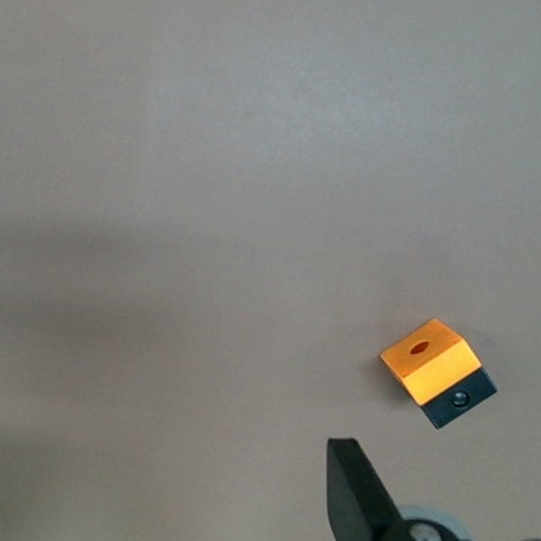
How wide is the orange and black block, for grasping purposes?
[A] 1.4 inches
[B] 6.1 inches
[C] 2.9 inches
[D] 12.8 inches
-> [C]
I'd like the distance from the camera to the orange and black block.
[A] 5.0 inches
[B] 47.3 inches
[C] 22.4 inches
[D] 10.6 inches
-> [C]
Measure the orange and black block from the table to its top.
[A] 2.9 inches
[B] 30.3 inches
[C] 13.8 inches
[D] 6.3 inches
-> [A]
